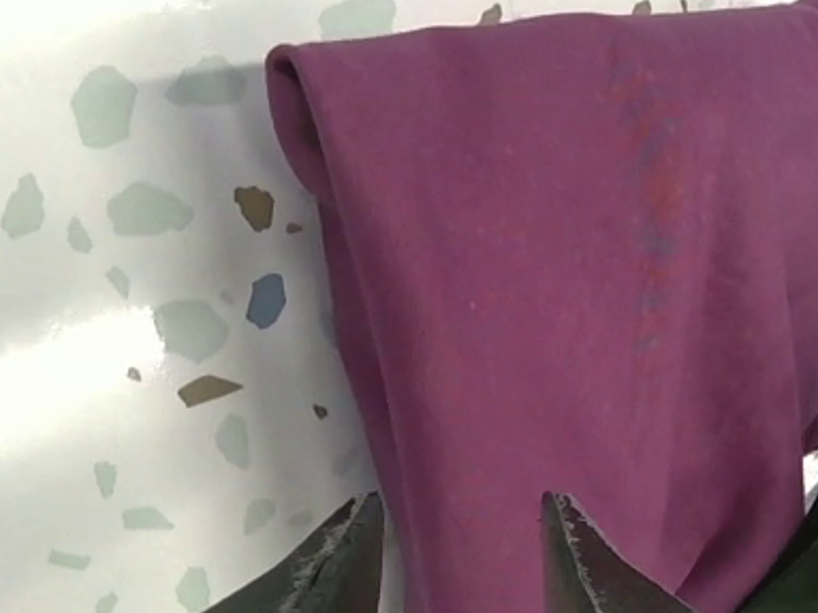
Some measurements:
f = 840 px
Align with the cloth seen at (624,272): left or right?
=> Right.
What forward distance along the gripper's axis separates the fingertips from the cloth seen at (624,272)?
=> 10.2cm.
